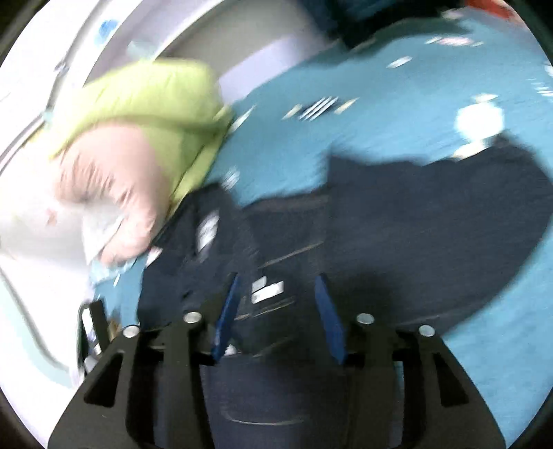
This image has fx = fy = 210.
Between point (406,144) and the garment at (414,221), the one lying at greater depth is point (406,144).
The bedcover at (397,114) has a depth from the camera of two hundred seventy millimetres.
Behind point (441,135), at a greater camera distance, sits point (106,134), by one hundred forty-six millimetres.
